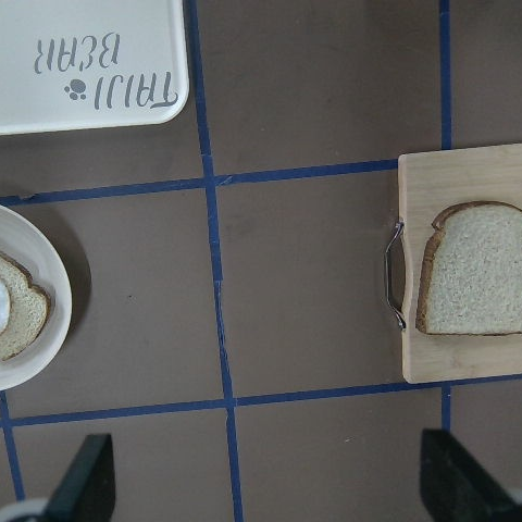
Depth-wise, along the approach, the bread near (479, 252) lies in front of the fingers by 13.3 inches.
In the gripper frame, the vertical correction needed to align with the bread near (479, 252) is 1.4 inches up.
Compared with the fingertips, the bread near (479, 252) sits off to the side by 9.3 inches right.
